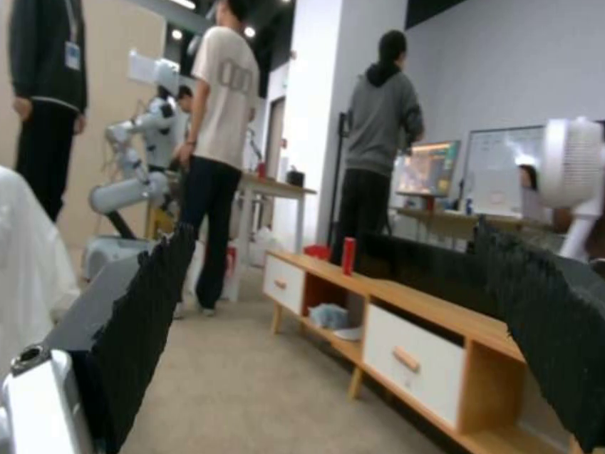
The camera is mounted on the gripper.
**Question:** Is the separation between the spot at pixel (234, 78) and the camera under 1 m?
**Answer:** no

**Question:** How far off is the spot at pixel (388, 105) from whoever took this picture?
**Answer:** 2.31 m

**Question:** Which of the spot at pixel (123, 38) and the spot at pixel (158, 425) is at the greater distance from the camera?
**Answer:** the spot at pixel (123, 38)

**Question:** Could you estimate how far the spot at pixel (474, 82) is from the camera?
**Answer:** 4.40 m

